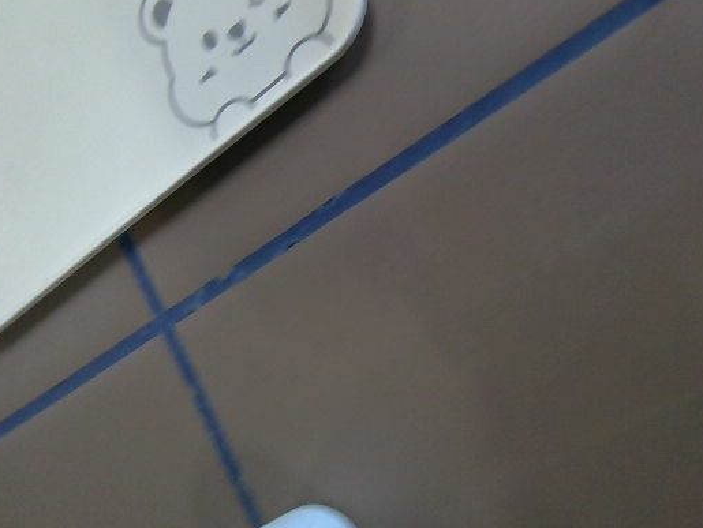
Operator: Distance of the spot at pixel <328, 257> from the lens, in metres?
Robot: 0.336 m
Operator: Where along the depth axis is the spot at pixel <634, 438>, counting from the camera, in metres?
Robot: 0.284 m
Operator: The spot at pixel <17, 103>: more than 0.9 m from the lens or not?
Robot: no
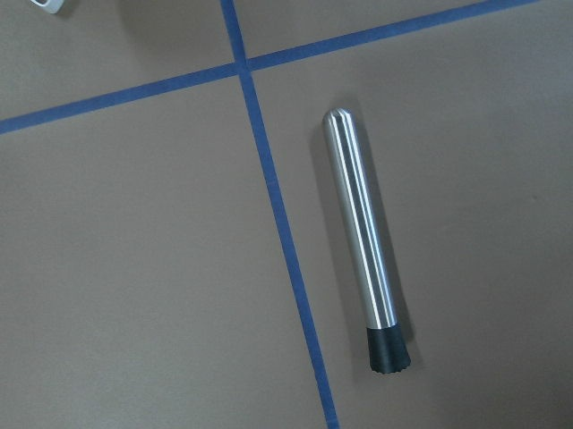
Operator: Distance of the spot at pixel <252, 312> from the lens, in metres?
Robot: 0.340 m
Operator: Where along the depth axis is the spot at pixel <264, 276>, counting from the camera, in metres?
Robot: 0.338 m
Operator: The spot at pixel <109, 79>: more than 0.2 m from the lens or not?
Robot: yes
